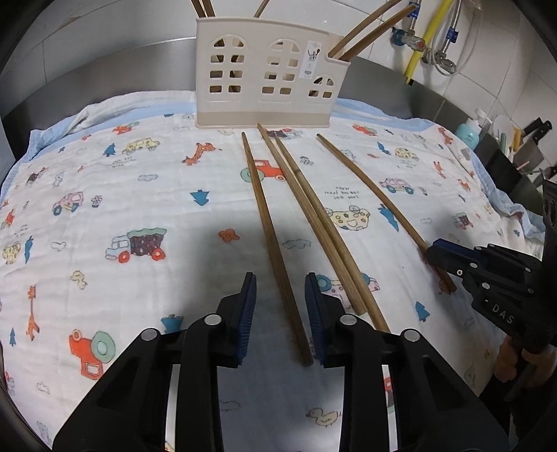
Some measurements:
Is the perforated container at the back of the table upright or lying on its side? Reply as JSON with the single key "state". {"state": "upright"}
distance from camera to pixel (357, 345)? 62 mm
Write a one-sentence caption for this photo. Black robot grippers reach over a table covered with a vehicle-print cloth, where several brown sticks lie in front of a cream container.
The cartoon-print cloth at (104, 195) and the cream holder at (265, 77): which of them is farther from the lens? The cream holder
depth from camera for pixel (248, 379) 98 mm
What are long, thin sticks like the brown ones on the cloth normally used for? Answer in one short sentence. They look like chopsticks, which are normally used for picking up and eating food.
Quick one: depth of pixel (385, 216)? 195 mm
